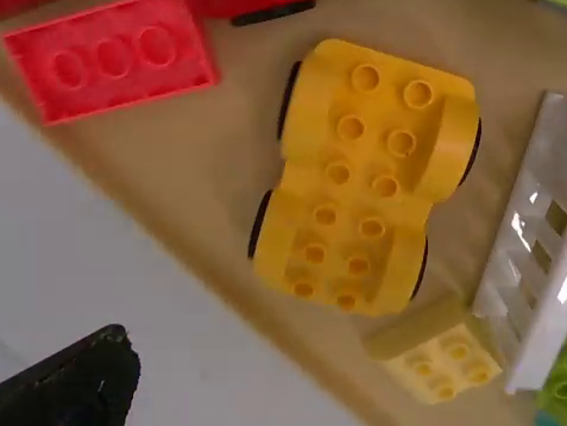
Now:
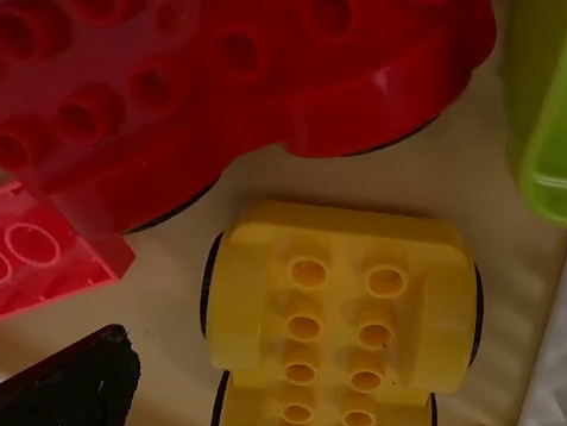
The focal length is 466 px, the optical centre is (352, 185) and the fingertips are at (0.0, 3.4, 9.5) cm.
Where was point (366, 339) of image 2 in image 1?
[395, 146]
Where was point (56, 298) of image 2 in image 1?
[157, 96]
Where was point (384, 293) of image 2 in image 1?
[416, 104]
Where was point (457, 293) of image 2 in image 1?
[464, 119]
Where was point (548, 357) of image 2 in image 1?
[510, 211]
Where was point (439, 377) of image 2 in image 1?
[441, 183]
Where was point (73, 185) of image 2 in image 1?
out of view
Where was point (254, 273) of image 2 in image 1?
[329, 74]
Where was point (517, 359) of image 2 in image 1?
[485, 222]
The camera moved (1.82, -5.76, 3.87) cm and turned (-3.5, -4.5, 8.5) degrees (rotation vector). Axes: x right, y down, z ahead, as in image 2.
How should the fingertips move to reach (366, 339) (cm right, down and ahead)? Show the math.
Match in image 1: (395, 146)
Lens distortion: small
With the camera's turn undone = (395, 146) rotated by (3.5, 4.5, -8.5) degrees = (424, 108)
Disparity in y = 108 - 339 = -231 px
Pixels from centre = 108 - 185 = -77 px
Depth = (focal length × move down - pixels from centre × move ahead) / disparity = (466 × (-5.76) - (-77) × 3.87) / (-231) = (-2684.16 - (-297.99)) / (-231) = -2386.17 / (-231) = 10.3 cm
Right of the camera = (x - centre x) × depth / focal length = (366 - 352) × 10.3 / 466 = 0.3 cm
Down from the camera = (y - centre y) × depth / focal length = (339 - 185) × 10.3 / 466 = 3.4 cm
From the fingertips = (right, down, depth) - fingertips = (0.3, 3.4, 10.3) - (0.0, 3.4, 9.5) = (0.3, 0.0, 0.8) cm
Would the fingertips close on that exact spot? maybe
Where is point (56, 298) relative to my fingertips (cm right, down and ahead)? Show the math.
Match in image 1: (157, 96)
Lens distortion: small
With the camera's turn undone = (157, 96) rotated by (3.5, 4.5, -8.5) degrees = (184, 96)
Disparity in y = 96 - 298 = -202 px
Pixels from centre = 96 - 185 = -89 px
Depth = (focal length × move down - pixels from centre × move ahead) / disparity = (466 × (-5.76) - (-89) × 3.87) / (-202) = (-2684.16 - (-344.43)) / (-202) = -2339.73 / (-202) = 11.6 cm
Right of the camera = (x - centre x) × depth / focal length = (56 - 352) × 11.6 / 466 = -7.4 cm
Down from the camera = (y - centre y) × depth / focal length = (298 - 185) × 11.6 / 466 = 2.8 cm
From the fingertips = (right, down, depth) - fingertips = (-7.4, 2.8, 11.6) - (0.0, 3.4, 9.5) = (-7.4, -0.6, 2.1) cm
Would the fingertips close on that exact spot? no
